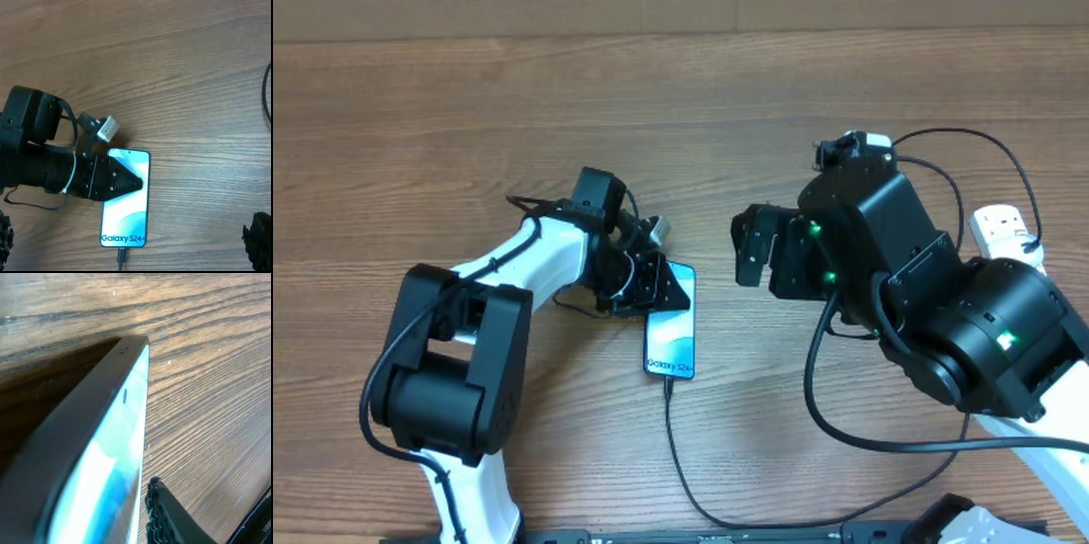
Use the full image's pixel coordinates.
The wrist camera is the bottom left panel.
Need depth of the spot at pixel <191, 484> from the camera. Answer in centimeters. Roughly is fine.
18 cm

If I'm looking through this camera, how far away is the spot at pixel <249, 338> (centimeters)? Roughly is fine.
15 cm

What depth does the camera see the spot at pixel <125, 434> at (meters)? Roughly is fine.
0.07 m

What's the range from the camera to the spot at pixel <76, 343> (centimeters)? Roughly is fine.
7 cm

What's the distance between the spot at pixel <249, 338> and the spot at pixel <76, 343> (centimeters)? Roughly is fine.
12 cm

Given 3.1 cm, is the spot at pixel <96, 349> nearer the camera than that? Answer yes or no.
No

